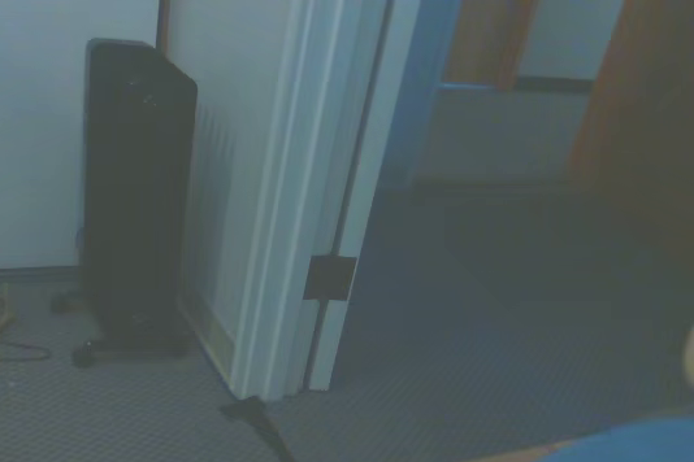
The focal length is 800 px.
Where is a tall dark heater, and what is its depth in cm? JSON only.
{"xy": [141, 101], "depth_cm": 160.3}
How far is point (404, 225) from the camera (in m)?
2.982
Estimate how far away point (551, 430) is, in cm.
192.6
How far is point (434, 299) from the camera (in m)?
2.464
